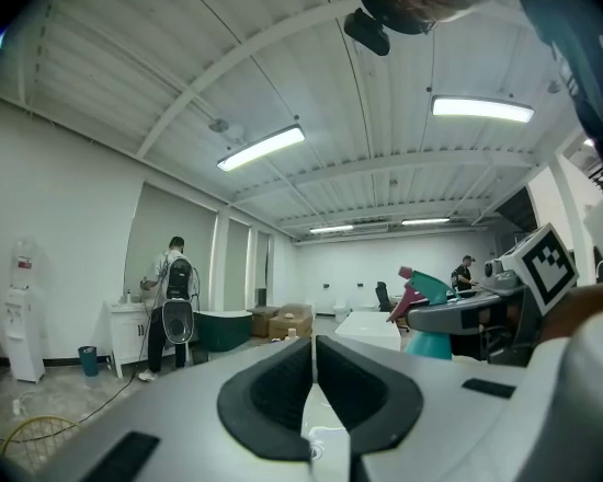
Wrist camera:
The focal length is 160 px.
- What's the camera's distance to pixel (366,156)? Measure in centimetres.
- 212 centimetres
- Using depth, how far is pixel (223,301) from pixel (366,156)? Measure in centimetres.
- 353 centimetres
- From this vantage point, how far off is pixel (229,297)? Measure in centimetres.
- 321 centimetres
- If I'm looking through this camera, how far away is pixel (186,237)? Measure in centimetres.
- 262 centimetres
